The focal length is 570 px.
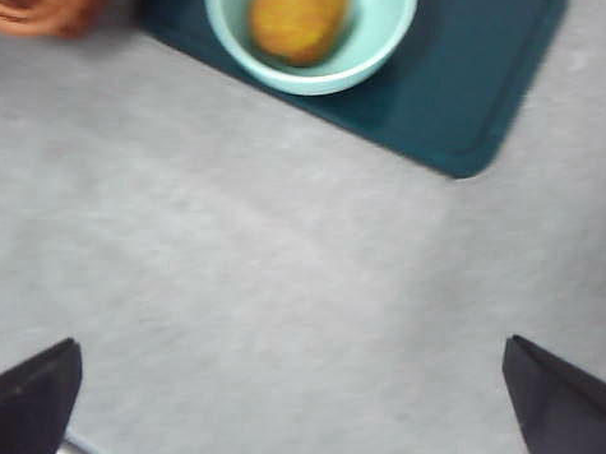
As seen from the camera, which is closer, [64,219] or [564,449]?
[564,449]

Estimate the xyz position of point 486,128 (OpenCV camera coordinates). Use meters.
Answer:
(0.119, -0.064, 0.374)

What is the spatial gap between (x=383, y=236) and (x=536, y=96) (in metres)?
0.139

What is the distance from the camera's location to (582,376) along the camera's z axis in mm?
102

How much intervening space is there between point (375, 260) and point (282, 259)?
59 mm

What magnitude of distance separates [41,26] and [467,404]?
13.27 inches

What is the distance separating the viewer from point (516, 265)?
1.169 feet

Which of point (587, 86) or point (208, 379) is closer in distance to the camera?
point (208, 379)

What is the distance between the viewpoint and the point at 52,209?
14.89 inches

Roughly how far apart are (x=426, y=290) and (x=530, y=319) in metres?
0.062

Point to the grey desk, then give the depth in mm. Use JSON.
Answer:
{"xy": [257, 272], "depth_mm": 363}

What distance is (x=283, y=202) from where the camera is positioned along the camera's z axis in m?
0.373

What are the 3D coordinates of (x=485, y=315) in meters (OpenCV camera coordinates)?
(0.110, 0.053, 0.350)

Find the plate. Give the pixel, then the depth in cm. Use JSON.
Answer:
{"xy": [473, 78], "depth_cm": 38.3}

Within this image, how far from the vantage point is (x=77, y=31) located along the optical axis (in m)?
0.392

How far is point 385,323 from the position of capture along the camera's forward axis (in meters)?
0.352

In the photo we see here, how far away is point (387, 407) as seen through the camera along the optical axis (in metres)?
0.340

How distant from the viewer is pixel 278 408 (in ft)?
1.123

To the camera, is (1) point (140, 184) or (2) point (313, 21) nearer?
(2) point (313, 21)

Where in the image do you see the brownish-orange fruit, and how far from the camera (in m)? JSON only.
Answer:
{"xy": [299, 8], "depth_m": 0.351}
